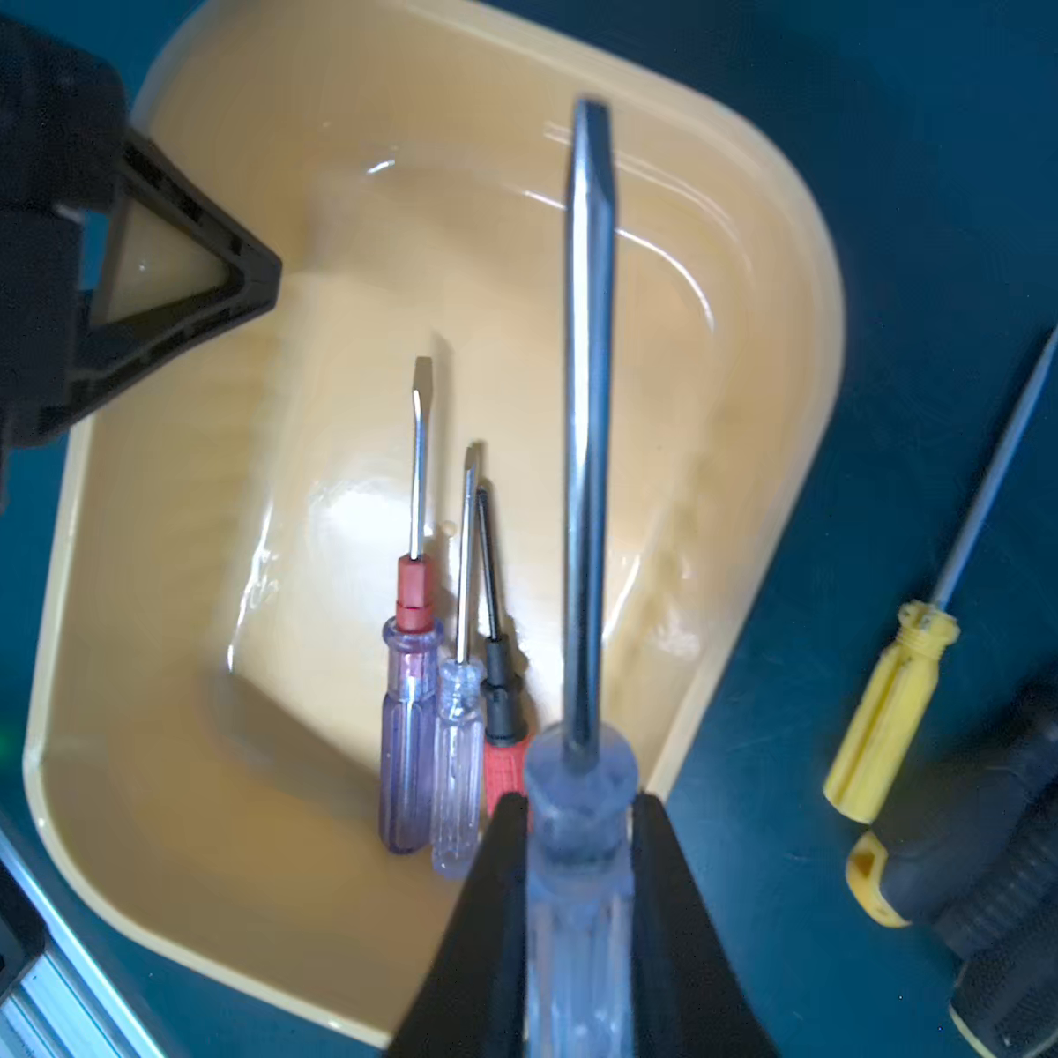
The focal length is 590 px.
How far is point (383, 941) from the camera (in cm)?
19.1
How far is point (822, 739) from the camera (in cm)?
20.5
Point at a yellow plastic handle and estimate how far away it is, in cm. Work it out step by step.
Position in the image: (906, 670)
Edges: (845, 815), (935, 608)
Size in the image = √((935 − 845)² + (815 − 608)²) = 226 px
Real size ≈ 6.9 cm
Distance from the camera = focal length × real size ÷ size in the image = 590 × 6.9 ÷ 226 = 18.0 cm
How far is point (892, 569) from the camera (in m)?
0.199
